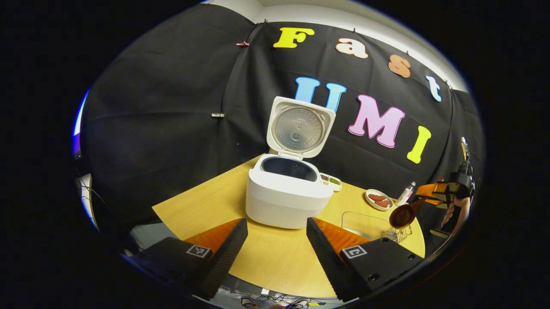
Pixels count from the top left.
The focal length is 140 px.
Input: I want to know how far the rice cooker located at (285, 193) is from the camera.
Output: 30.6 cm
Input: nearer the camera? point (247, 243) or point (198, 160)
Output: point (247, 243)
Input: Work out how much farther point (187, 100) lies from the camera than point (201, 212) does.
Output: 27.9 cm
